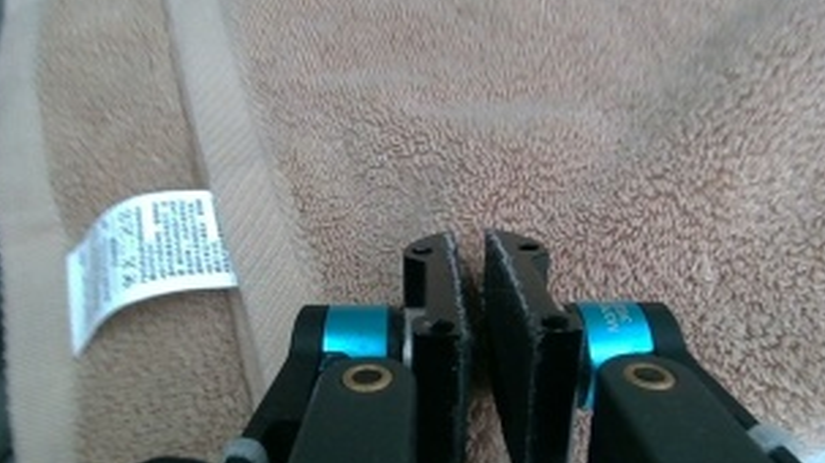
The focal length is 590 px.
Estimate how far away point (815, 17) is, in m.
0.173
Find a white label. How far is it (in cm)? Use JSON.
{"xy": [151, 262], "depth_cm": 14.5}
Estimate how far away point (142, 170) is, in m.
0.163
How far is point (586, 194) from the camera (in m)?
0.142
